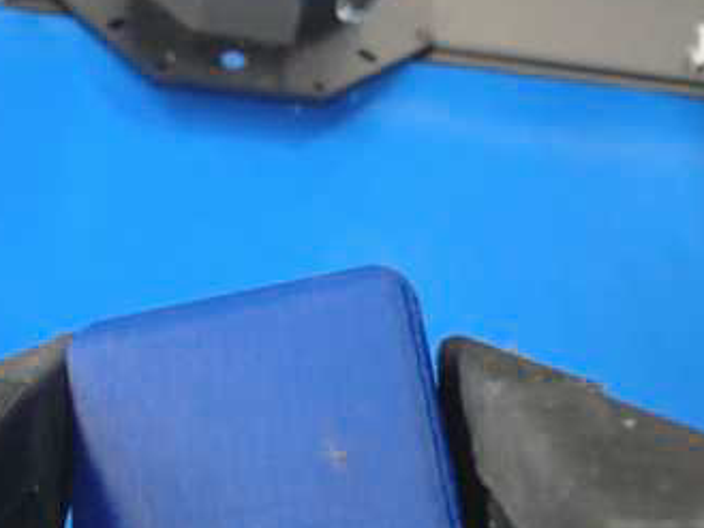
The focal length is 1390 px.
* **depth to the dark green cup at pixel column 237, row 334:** dark green cup not found
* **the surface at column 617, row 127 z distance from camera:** 71.6 cm
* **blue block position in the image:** column 268, row 494
